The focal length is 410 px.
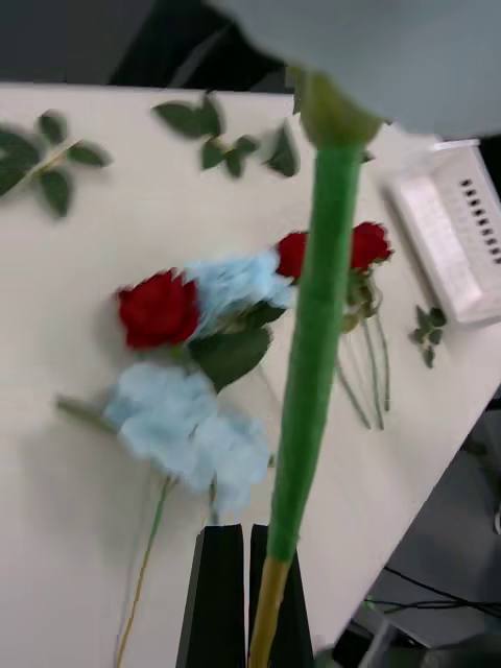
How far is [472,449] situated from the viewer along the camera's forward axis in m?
2.301

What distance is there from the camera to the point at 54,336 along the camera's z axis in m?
0.385

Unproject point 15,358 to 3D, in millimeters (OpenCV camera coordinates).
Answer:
(-206, 22, 360)

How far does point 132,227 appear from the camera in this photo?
46.3 centimetres

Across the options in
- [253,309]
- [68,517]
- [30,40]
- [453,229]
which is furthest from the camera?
[30,40]

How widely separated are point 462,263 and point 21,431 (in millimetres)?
981

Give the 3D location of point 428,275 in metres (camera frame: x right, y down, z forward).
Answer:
(0.385, -0.127, 0.872)

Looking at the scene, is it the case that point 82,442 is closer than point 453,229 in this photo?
Yes

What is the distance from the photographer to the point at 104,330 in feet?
1.365

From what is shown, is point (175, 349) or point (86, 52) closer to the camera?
point (175, 349)

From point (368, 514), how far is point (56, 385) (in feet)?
1.510

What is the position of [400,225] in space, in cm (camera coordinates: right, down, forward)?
(31.7, -22.6, 85.1)

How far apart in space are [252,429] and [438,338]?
57.9cm

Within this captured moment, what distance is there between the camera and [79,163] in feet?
1.366

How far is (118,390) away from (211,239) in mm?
255

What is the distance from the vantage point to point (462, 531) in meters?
2.061

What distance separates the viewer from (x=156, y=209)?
0.488 m

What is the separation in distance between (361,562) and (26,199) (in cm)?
60.0

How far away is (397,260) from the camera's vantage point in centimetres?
80.8

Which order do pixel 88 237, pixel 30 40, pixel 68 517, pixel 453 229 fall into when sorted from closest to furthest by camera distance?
1. pixel 68 517
2. pixel 88 237
3. pixel 453 229
4. pixel 30 40

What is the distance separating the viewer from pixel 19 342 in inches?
14.38

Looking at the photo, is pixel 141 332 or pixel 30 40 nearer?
pixel 141 332

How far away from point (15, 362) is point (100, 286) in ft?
0.368
